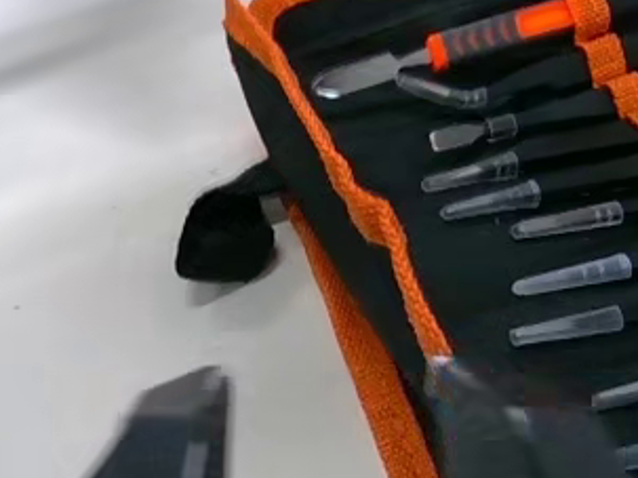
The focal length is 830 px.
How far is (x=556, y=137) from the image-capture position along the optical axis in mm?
227

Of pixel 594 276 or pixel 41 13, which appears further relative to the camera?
pixel 41 13

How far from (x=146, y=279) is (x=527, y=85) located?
4.64 inches

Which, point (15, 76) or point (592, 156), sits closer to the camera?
point (592, 156)

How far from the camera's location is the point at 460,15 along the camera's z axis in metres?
0.252

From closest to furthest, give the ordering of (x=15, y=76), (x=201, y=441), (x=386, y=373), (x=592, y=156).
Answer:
(x=201, y=441) < (x=386, y=373) < (x=592, y=156) < (x=15, y=76)

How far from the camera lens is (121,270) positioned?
209mm

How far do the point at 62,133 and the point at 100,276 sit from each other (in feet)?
0.217

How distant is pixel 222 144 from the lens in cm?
24.2

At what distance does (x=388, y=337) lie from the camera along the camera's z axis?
0.592ft

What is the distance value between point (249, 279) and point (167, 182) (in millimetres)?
46

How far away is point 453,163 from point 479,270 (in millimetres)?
39

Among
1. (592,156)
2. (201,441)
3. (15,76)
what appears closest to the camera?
(201,441)

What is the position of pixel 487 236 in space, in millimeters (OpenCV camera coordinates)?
(41, 0, 206)

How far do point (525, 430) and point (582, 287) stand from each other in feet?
0.405

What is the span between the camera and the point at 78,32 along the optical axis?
29.6 centimetres

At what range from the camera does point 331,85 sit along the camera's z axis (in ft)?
0.818

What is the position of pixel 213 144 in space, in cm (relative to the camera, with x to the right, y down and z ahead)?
(-3.1, -2.7, 24.2)

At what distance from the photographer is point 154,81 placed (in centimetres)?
26.9

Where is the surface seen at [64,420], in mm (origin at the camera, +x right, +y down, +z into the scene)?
(-57, 40, 177)

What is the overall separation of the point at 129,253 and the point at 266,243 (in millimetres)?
37

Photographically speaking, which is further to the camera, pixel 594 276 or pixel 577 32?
pixel 577 32

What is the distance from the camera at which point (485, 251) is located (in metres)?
0.203
